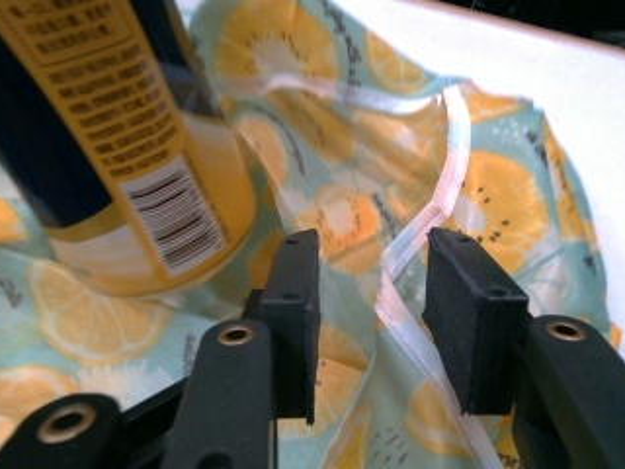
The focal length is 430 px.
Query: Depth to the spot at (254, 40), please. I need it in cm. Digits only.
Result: 15.2
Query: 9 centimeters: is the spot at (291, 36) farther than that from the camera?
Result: Yes
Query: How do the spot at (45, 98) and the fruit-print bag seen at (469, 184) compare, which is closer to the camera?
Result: spot at (45, 98)
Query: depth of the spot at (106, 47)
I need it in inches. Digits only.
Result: 3.5
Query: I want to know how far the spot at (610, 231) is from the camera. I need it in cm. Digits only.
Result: 19.4
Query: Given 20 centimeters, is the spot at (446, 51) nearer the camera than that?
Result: No
